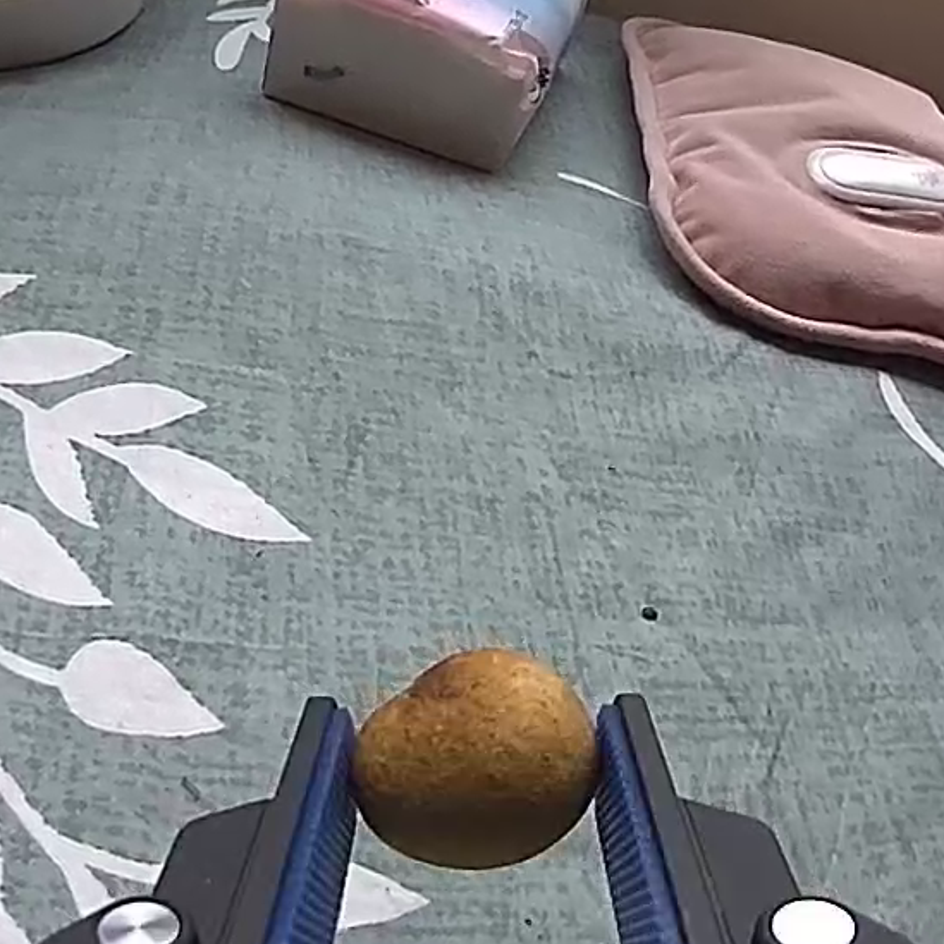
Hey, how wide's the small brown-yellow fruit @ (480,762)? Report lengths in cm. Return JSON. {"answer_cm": 2.7}
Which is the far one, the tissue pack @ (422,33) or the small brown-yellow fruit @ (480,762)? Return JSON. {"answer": "tissue pack"}
